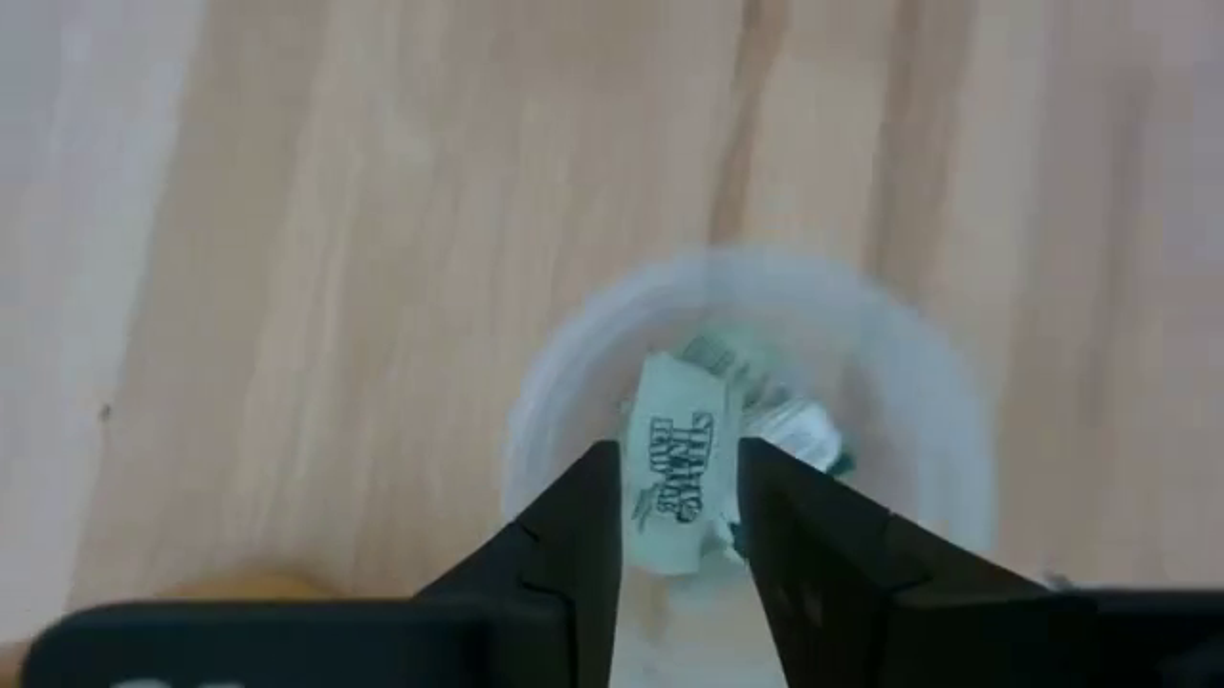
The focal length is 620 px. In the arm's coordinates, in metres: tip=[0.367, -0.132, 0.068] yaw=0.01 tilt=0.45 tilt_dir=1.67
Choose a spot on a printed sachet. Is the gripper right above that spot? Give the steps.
Printed sachet: at (672, 478)
Going straight down, the gripper lands at: (665, 445)
Gap right in the image ≈ 0.001 m
Gap up in the image ≈ -0.008 m
Image right, in the arm's axes = (cos(yaw), sin(yaw)) = (cos(0.01), sin(0.01)) = (1.000, 0.010)
Image up, in the arm's axes = (-sin(yaw), cos(yaw)) = (-0.010, 1.000)
Move = gap right × image right + gap up × image up = 0.001 × (1.000, 0.010) + (-0.008) × (-0.010, 1.000) = (0.001, -0.008) m
Target = tip + move = (0.367, -0.132) + (0.001, -0.008) = (0.368, -0.140) m
Length of the move = √(0.001² + (-0.008)²) = 0.008 m
Lined up (within 0.02 m)? 0.008 < 0.02, so yes
